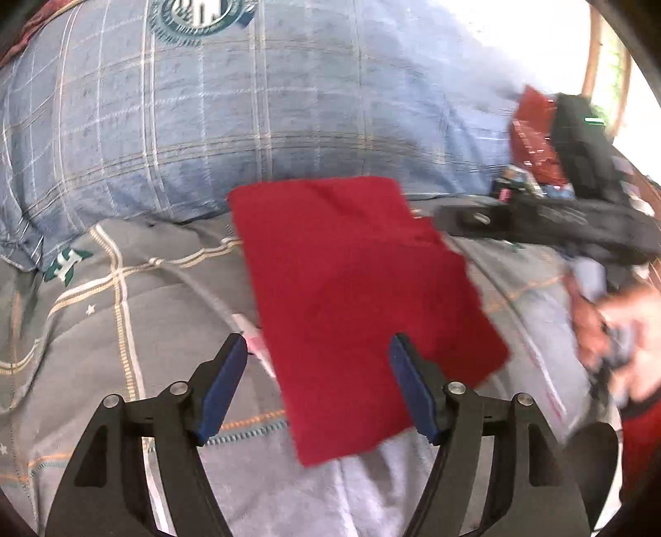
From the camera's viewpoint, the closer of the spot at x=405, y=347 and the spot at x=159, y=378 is the spot at x=405, y=347.
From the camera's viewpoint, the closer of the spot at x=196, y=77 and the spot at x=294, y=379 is the spot at x=294, y=379.
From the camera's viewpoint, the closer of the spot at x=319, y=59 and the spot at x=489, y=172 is the spot at x=319, y=59.
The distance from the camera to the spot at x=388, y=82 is 0.31 meters.
